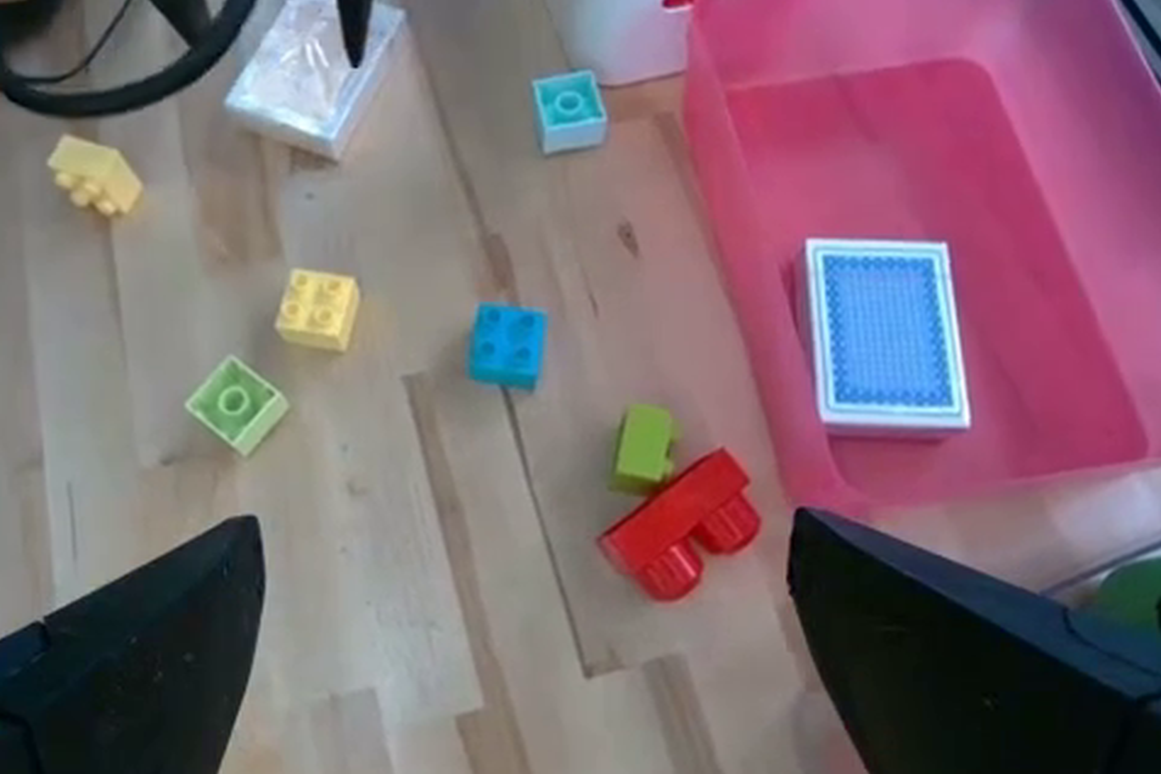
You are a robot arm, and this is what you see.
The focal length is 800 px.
If someone blew on the yellow block at column 93, row 174 from the side facing the middle of the photo, which way would it drift in the image, right or left?
left
Which direction would be a mistaken instruction for sliding from the teal-topped block at column 568, row 101 over to the yellow block at column 93, row 174 in this image, right or left?
right
Sweeping a ruler's edge top-to-bottom across the picture, which object does it meet first, the blue four-stud block at column 509, row 327 or the yellow block at column 93, row 174?
the yellow block
Which of the small olive-green block at column 239, row 405 or the blue four-stud block at column 509, row 327 could be slid left, as the camera sees it, without getting any closer to the other?
the small olive-green block
